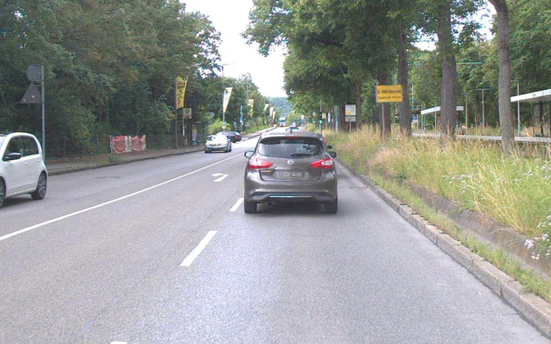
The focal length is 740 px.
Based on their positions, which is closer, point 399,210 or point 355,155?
point 399,210

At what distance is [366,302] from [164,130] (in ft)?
187

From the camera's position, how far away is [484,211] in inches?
397

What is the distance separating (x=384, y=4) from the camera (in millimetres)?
24487

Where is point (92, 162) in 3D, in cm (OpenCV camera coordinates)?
(-852, -45, 3501)

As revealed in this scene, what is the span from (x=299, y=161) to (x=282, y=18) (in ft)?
85.2

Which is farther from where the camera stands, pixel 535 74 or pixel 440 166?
pixel 535 74

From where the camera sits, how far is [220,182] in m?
23.0

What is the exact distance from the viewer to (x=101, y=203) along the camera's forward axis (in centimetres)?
1572

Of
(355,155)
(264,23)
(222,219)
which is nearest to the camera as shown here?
(222,219)

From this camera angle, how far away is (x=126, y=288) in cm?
716

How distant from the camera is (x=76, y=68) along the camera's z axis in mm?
33199

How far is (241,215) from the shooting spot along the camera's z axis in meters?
13.5

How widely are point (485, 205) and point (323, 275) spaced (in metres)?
3.37

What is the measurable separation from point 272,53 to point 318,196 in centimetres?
2809

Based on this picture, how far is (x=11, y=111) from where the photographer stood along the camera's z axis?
106 feet

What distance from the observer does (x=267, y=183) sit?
517 inches

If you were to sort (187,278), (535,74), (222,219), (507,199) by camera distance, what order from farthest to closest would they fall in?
(535,74)
(222,219)
(507,199)
(187,278)

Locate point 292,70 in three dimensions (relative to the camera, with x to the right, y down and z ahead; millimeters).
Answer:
(1369, -7876, 60028)

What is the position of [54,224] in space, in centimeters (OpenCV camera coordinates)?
(-348, 79, 1197)

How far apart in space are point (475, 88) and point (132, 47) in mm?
45580

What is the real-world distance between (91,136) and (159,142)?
767 inches

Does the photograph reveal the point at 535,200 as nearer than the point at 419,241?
Yes
